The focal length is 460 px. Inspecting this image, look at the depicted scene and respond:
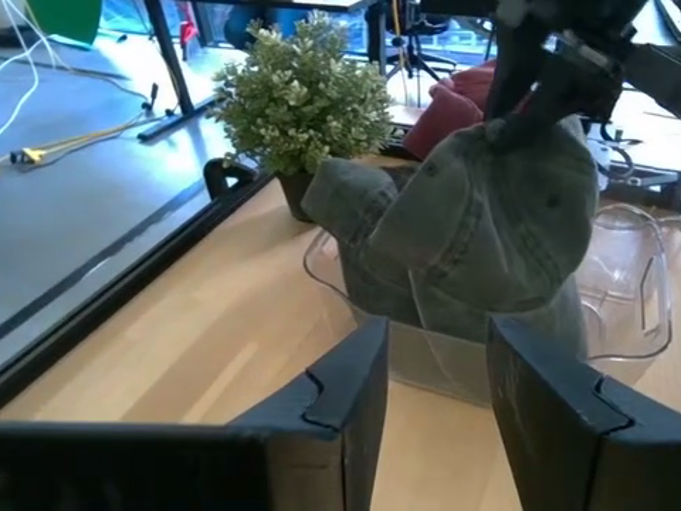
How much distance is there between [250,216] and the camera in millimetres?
604

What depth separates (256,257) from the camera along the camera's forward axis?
0.537 m

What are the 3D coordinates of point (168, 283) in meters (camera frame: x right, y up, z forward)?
(-0.184, -0.030, 0.515)

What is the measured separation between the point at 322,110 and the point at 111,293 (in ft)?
0.913

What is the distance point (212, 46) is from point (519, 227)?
16.120 feet

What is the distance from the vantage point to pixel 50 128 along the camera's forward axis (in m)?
3.439

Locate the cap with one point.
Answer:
(497, 213)

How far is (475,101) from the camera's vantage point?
0.453 metres

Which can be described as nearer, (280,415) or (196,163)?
(280,415)

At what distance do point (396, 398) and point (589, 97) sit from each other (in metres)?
0.261

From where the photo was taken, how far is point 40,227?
2.432 metres

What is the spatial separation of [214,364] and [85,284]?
1.885 m

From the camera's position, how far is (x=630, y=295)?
429mm

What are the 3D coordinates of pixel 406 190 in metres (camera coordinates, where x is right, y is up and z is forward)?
(0.043, 0.042, 0.296)

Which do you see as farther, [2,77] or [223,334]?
[2,77]

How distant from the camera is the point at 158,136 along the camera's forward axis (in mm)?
3260

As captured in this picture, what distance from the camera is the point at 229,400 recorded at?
390 millimetres

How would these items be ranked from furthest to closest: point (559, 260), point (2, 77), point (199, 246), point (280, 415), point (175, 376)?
point (2, 77), point (199, 246), point (175, 376), point (559, 260), point (280, 415)
